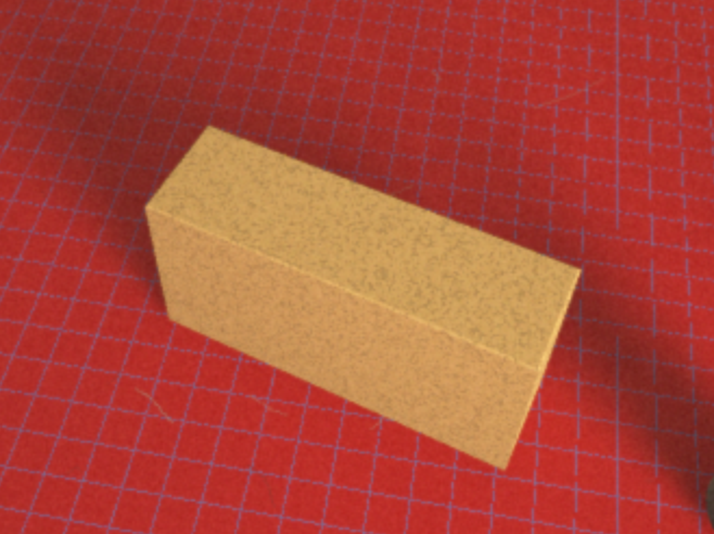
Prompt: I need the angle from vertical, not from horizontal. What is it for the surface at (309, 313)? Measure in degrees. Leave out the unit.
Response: 0

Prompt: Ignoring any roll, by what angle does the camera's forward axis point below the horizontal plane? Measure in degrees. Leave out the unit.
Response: 55

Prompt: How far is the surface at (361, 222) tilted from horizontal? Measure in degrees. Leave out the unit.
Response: 0

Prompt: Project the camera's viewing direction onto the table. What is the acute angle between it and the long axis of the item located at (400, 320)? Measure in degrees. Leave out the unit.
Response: 67

